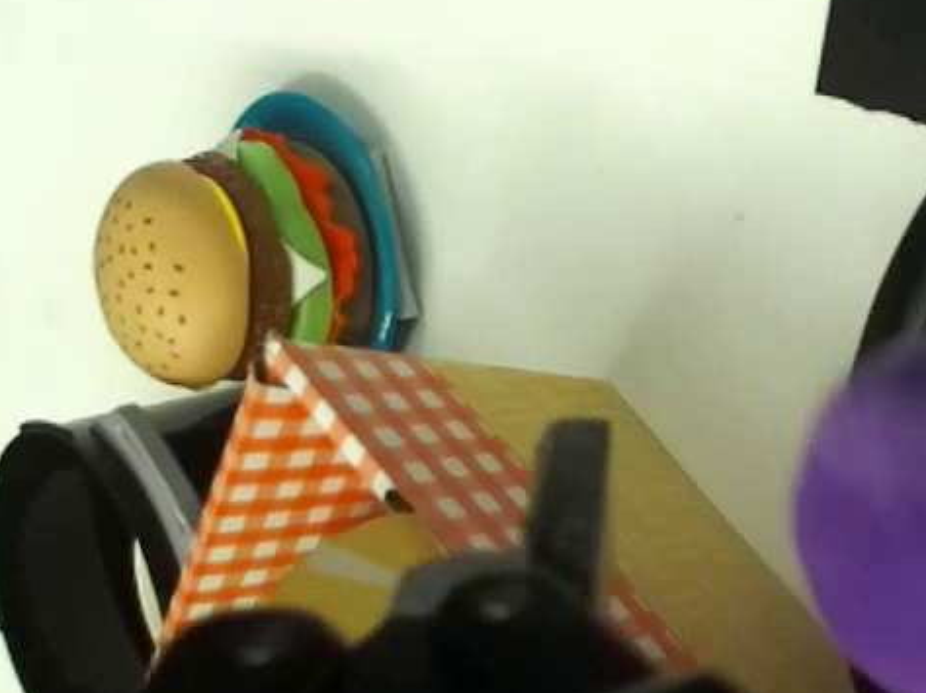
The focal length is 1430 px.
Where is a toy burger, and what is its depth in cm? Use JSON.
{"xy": [247, 237], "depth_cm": 38.7}
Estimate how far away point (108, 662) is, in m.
0.468
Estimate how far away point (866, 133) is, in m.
0.306
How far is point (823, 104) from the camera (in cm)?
31.2
